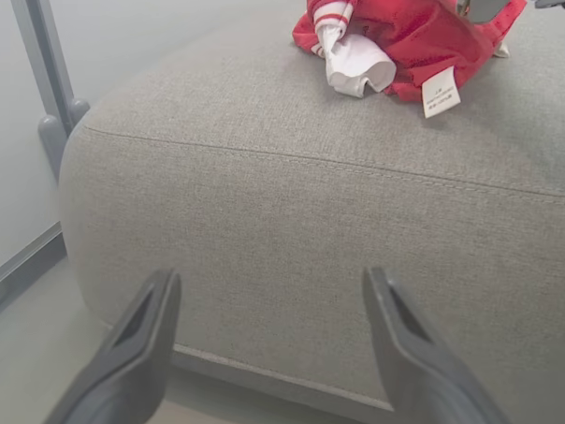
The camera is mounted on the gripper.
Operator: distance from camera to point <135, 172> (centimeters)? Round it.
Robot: approx. 38 cm
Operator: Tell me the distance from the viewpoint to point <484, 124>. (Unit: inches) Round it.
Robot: approx. 13 in
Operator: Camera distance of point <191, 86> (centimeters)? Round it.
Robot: approx. 42 cm
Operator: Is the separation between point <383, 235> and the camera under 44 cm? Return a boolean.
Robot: true
